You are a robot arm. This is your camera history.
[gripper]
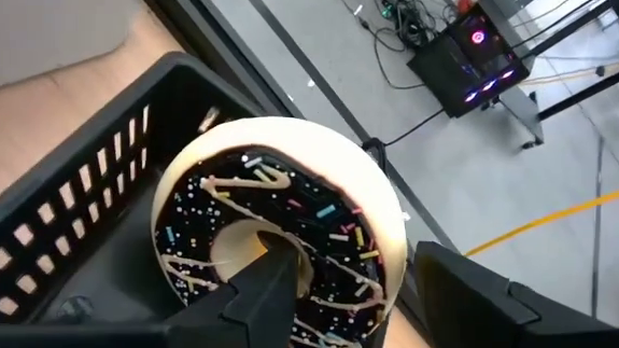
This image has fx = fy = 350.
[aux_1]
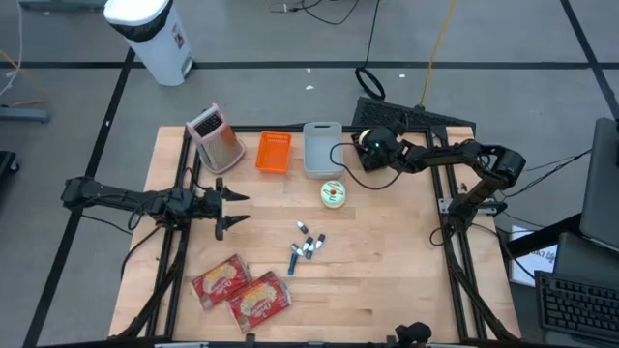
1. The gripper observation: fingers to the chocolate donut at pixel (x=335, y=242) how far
1.5 centimeters
